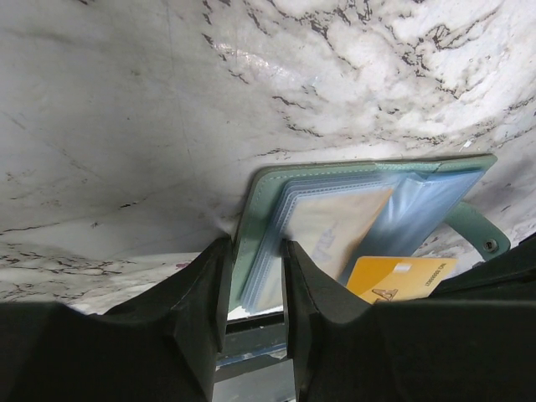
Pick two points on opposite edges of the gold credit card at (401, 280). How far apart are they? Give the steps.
Real span ≈ 5.5 cm
Edges: (349, 279), (441, 281)
Span in pixels = √((441 − 349)² + (281 − 279)²) = 92 px
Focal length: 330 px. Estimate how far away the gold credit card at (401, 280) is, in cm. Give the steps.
Depth = focal length × real span ÷ span in pixels = 330 × 5.5 ÷ 92 = 19.7 cm
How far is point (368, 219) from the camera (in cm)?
16.7
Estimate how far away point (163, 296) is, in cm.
8.0
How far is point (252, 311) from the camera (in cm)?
18.8
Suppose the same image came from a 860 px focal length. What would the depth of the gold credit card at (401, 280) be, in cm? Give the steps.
Depth = focal length × real span ÷ span in pixels = 860 × 5.5 ÷ 92 = 51.4 cm
